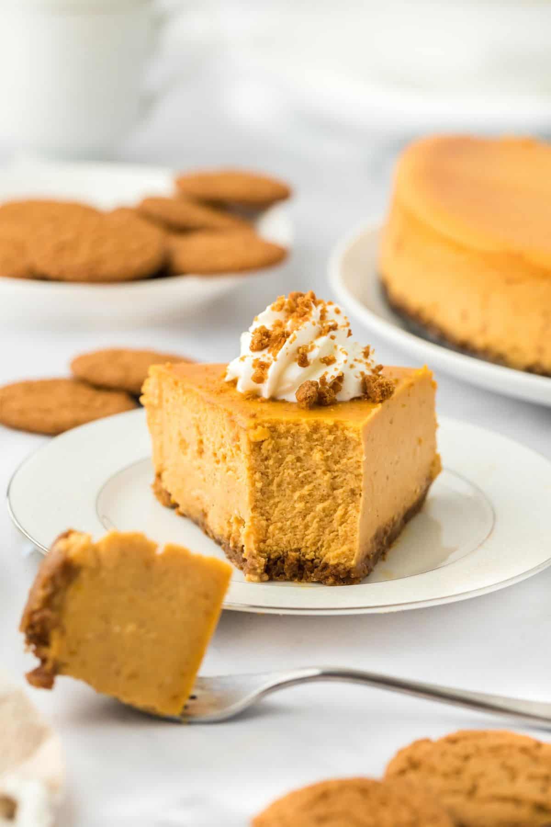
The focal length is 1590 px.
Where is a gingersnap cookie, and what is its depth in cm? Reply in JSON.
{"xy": [98, 249], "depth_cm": 63.0}
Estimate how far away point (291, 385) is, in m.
0.440
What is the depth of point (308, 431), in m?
0.429
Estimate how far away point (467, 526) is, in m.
0.458
